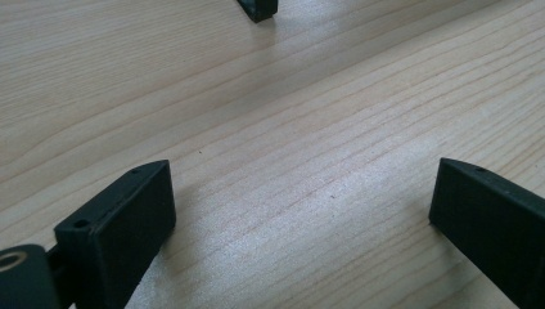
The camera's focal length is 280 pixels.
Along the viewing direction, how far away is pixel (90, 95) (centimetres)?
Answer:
16.6 centimetres
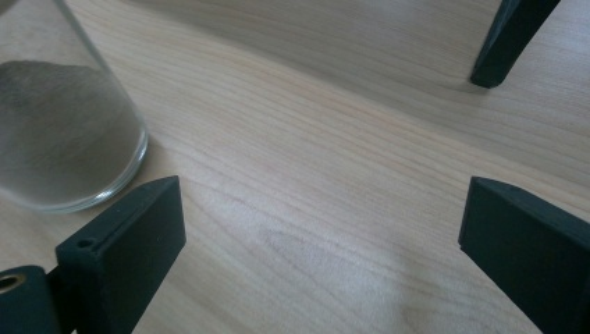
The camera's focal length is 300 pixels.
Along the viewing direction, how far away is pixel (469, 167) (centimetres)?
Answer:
16.6 centimetres
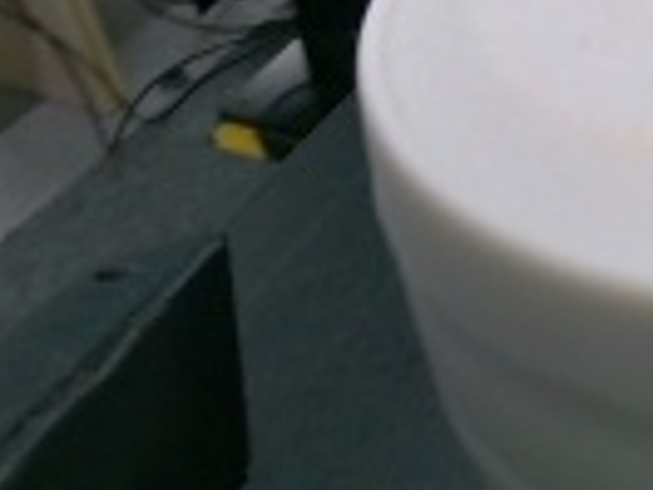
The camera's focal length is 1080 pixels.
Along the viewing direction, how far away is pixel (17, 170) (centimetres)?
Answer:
188.5 centimetres
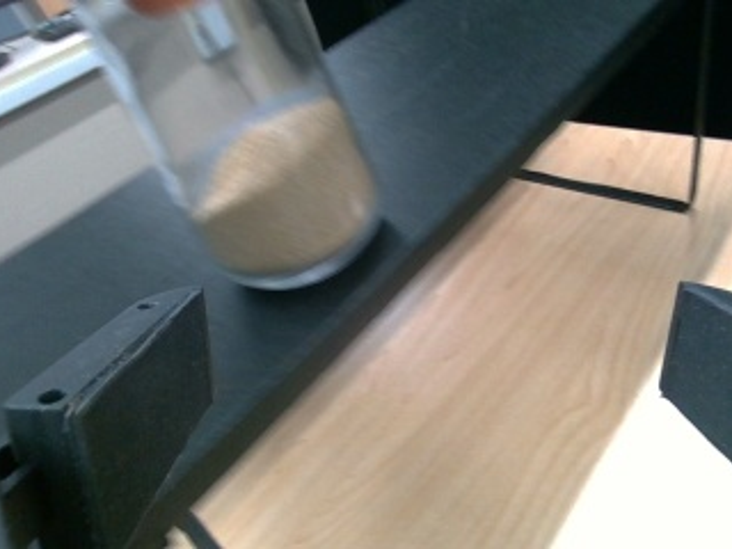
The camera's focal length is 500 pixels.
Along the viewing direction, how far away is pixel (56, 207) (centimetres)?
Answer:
146.9 centimetres
